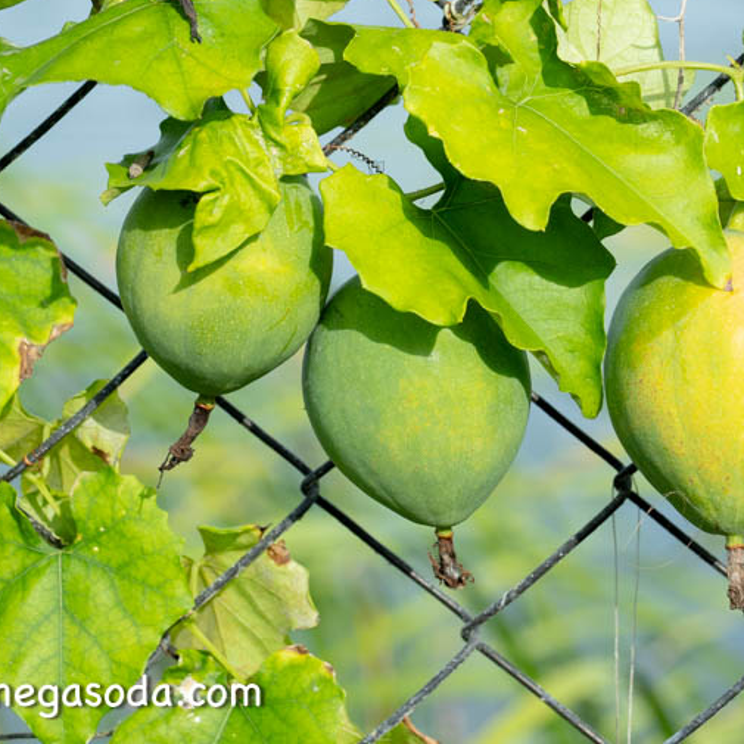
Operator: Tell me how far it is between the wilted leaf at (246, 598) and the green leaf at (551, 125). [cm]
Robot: 18.8
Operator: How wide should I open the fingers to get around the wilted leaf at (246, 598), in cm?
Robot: 3.8
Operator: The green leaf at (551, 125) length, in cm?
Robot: 9.5
